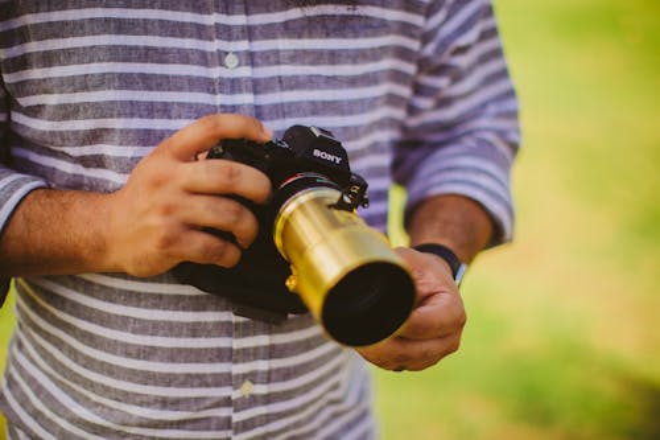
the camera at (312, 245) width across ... 4.8 in
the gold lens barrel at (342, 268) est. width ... 2.6 in
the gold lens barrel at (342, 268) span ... 4.3 in
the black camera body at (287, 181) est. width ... 4.9 in
